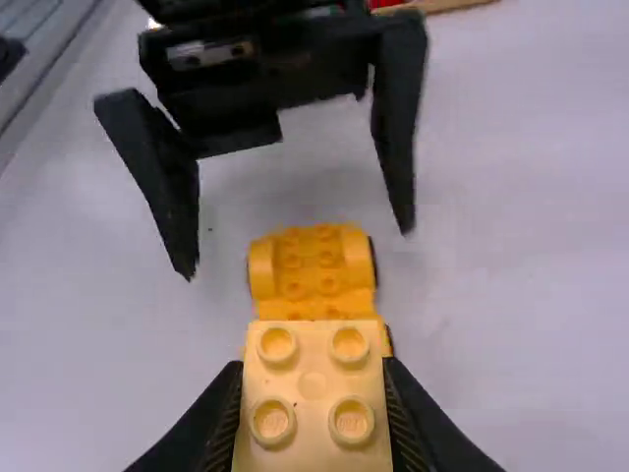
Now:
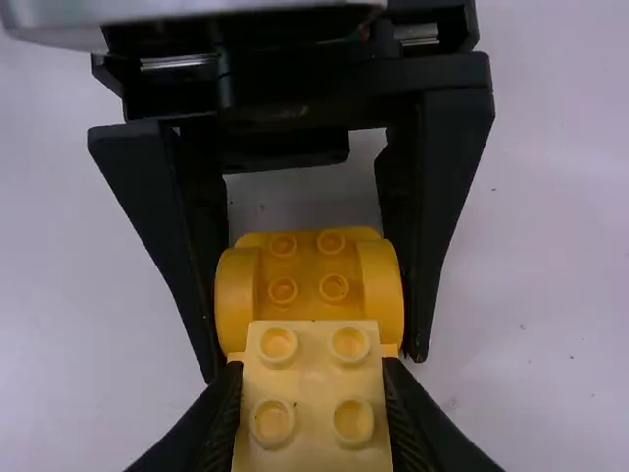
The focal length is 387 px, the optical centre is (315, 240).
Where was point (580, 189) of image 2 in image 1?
[518, 185]
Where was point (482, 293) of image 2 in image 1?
[459, 258]
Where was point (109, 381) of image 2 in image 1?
[203, 349]
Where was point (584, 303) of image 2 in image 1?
[532, 255]
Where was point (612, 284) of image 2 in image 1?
[550, 240]
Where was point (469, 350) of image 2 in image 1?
[456, 294]
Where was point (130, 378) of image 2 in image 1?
[217, 345]
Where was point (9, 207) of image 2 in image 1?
[111, 252]
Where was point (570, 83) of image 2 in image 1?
[500, 121]
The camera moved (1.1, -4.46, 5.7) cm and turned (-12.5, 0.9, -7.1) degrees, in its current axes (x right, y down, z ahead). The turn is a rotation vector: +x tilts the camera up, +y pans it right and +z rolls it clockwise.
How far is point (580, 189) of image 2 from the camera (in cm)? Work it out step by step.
Same point in image 1: (518, 185)
Lens distortion: small
With the camera's turn undone = (518, 185) rotated by (12.5, -0.9, 7.1) degrees = (531, 123)
Shift in y = 123 - 189 = -66 px
Pixels from centre = 123 - 240 = -117 px
Depth = (focal length * move down - pixels from centre * move ahead) / shift = (387 * (-4.46) - (-117) * 5.7) / (-66) = (-1726.02 - (-666.9)) / (-66) = -1059.12 / (-66) = 16.0 cm
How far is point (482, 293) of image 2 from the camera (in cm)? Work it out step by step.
Same point in image 1: (459, 258)
Lens distortion: small
With the camera's turn undone = (459, 258) rotated by (12.5, -0.9, 7.1) degrees = (455, 191)
Shift in y = 191 - 293 = -102 px
Pixels from centre = 191 - 240 = -49 px
Depth = (focal length * move down - pixels from centre * move ahead) / shift = (387 * (-4.46) - (-49) * 5.7) / (-102) = (-1726.02 - (-279.3)) / (-102) = -1446.72 / (-102) = 14.2 cm
